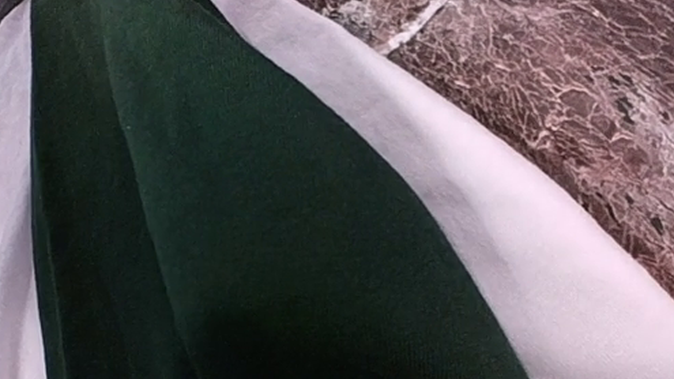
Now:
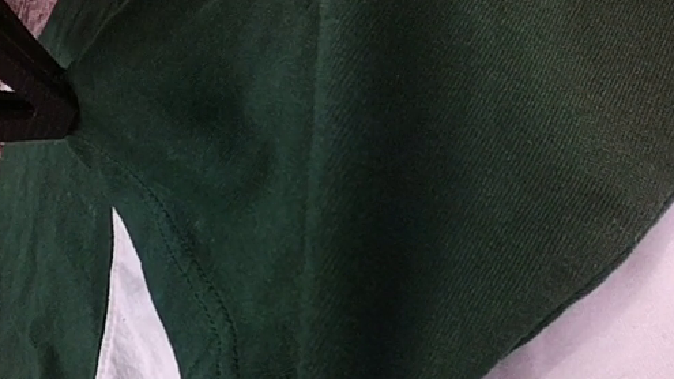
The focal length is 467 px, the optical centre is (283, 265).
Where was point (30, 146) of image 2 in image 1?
out of view
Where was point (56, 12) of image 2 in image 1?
out of view
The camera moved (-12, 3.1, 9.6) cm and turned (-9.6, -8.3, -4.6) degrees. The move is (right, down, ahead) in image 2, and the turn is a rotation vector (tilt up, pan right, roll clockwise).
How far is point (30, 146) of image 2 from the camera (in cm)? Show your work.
In image 1: out of view, so can't triangulate
Estimated depth ~ 22.3 cm
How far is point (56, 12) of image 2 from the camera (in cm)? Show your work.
In image 1: out of view, so can't triangulate
Estimated depth ~ 21.6 cm
